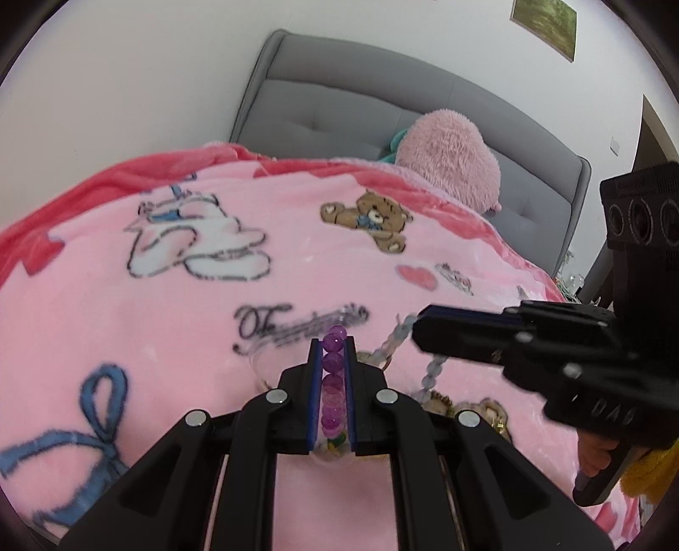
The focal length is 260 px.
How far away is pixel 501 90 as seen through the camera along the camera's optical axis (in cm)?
72.0

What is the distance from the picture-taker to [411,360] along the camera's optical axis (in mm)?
281

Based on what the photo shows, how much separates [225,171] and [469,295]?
1.961ft

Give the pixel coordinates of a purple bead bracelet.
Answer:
(332, 384)

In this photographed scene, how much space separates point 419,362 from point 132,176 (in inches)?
22.80

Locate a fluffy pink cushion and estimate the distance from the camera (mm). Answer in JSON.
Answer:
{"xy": [450, 156], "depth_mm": 679}

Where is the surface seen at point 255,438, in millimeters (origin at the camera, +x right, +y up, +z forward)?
(-22, -42, 60)

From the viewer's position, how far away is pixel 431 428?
2.58 inches

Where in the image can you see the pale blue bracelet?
(430, 374)

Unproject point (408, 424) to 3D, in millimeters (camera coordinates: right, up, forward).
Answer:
(21, -40, 65)

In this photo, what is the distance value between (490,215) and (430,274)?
603 mm

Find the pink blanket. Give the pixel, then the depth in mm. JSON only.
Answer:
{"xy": [169, 322], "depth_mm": 206}

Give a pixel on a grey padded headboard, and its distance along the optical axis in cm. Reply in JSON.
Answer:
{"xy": [361, 110], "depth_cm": 79.9}

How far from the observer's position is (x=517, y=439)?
0.708ft

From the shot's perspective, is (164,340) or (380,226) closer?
(164,340)

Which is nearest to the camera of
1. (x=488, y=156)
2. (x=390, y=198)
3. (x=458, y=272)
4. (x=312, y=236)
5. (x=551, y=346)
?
(x=551, y=346)

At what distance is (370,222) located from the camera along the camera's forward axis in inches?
21.63

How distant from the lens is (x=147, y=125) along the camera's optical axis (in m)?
0.474

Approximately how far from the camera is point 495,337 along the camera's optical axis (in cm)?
9.0

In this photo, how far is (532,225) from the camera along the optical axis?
83.4 cm

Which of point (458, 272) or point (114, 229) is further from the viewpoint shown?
point (458, 272)

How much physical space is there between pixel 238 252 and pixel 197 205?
0.500 feet
